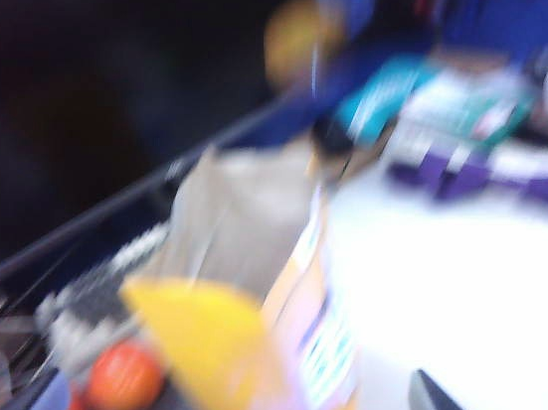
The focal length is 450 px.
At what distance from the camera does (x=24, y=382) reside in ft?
1.94

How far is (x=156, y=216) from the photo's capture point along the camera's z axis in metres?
0.76

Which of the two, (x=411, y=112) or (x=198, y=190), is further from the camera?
(x=411, y=112)

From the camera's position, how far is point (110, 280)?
2.207ft

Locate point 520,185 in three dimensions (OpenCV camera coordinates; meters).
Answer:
(0.318, -0.026, 0.580)

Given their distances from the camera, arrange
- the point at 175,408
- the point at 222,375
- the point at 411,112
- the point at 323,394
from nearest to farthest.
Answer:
the point at 222,375
the point at 323,394
the point at 175,408
the point at 411,112

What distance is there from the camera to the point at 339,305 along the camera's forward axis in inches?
13.97

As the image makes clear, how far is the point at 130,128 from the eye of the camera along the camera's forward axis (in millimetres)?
552

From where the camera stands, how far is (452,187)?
626 mm

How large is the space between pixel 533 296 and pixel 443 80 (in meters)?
0.37

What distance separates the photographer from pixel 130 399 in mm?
472

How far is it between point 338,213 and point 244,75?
25.4cm

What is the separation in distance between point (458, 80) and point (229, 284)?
1.667ft

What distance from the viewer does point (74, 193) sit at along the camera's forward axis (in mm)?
546

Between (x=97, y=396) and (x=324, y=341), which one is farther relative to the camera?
(x=97, y=396)

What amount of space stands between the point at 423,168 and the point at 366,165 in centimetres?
15.0

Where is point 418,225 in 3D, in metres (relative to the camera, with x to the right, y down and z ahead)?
(0.201, 0.029, 0.627)

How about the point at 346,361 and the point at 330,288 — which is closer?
the point at 330,288

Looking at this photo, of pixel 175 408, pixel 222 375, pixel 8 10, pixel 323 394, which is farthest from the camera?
pixel 175 408

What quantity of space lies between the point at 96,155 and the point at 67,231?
102mm

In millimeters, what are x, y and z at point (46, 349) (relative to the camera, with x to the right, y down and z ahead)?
(-307, 196, 621)

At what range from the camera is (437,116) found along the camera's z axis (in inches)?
25.51

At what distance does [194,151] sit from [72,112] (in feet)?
0.52
